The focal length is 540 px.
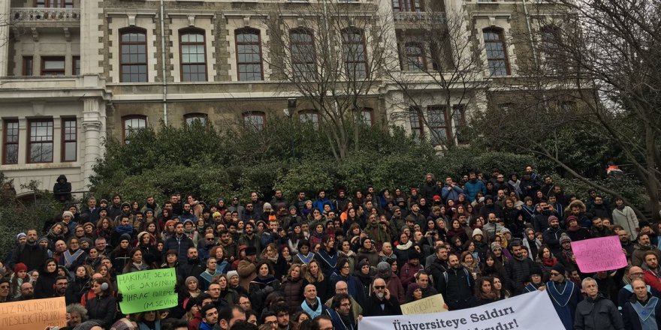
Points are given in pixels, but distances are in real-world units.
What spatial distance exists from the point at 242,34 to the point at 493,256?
22.8 m

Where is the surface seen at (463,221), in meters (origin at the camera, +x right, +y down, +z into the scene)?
(3.28, 1.40, 13.34)

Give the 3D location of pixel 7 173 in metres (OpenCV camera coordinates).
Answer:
(-15.03, 0.40, 25.25)

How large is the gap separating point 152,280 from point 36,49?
2542cm

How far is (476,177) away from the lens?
18578 millimetres

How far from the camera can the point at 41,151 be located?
26.2 meters

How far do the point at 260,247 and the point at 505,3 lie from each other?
26576 millimetres

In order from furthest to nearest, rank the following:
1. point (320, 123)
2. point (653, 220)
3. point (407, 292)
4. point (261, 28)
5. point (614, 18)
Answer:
point (261, 28) > point (320, 123) > point (653, 220) > point (614, 18) > point (407, 292)

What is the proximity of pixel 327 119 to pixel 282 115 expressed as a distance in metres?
4.47

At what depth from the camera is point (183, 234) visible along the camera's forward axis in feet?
39.3

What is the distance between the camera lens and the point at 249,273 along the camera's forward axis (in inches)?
396

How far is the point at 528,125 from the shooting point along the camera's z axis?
15.9 m

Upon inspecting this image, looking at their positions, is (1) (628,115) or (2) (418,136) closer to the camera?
(1) (628,115)

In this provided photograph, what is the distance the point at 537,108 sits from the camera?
15703 mm

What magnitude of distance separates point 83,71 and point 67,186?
9.01 meters

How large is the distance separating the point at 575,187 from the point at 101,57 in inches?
915

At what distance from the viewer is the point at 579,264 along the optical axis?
9773mm

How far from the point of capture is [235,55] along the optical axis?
29625mm

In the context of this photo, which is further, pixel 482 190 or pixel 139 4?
pixel 139 4

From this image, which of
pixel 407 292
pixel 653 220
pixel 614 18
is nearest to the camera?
pixel 407 292

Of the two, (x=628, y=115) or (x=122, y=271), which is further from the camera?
(x=628, y=115)

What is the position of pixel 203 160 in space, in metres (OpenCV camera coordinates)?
(-5.24, -0.17, 22.42)

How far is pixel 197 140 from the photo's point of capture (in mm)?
23500
